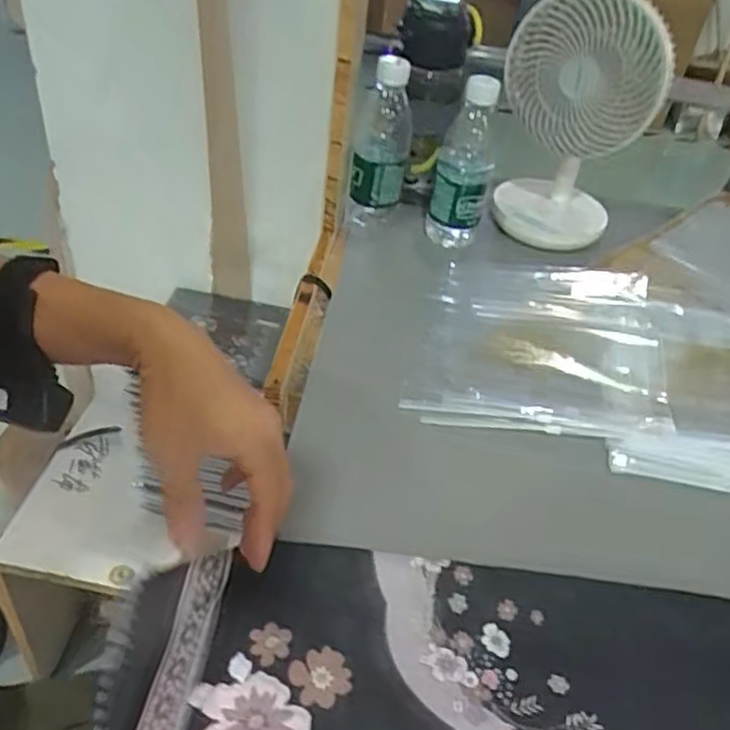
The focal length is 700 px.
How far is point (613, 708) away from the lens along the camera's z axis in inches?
15.99

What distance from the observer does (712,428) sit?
22.95 inches

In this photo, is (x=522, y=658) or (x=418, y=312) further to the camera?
(x=418, y=312)

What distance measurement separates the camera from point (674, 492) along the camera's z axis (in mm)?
542

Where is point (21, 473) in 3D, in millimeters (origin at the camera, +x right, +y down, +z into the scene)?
(-601, 190, 1233)

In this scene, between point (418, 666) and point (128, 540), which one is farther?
point (128, 540)

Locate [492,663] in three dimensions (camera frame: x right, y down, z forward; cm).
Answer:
(7.8, 18.2, 42.6)

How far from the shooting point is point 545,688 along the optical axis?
0.41 m

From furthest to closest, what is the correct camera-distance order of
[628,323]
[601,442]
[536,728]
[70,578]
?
1. [70,578]
2. [628,323]
3. [601,442]
4. [536,728]

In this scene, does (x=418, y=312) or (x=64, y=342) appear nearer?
(x=64, y=342)

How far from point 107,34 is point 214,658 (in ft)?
2.20

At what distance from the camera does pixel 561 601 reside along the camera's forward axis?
1.509 feet

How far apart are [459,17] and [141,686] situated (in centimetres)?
65.5

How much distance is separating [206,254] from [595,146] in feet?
1.56

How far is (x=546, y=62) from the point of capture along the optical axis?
689 mm

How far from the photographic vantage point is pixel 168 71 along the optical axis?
764 mm

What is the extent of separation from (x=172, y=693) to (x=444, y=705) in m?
0.16

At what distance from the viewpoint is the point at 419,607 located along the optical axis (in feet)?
1.48

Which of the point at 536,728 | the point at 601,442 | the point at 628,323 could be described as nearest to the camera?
the point at 536,728

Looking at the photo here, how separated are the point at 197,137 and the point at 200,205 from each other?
0.08 m

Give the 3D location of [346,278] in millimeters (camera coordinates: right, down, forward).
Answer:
(-20, -92, 747)

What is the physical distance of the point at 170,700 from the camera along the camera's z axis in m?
0.40

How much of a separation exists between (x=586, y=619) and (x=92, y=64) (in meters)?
0.77
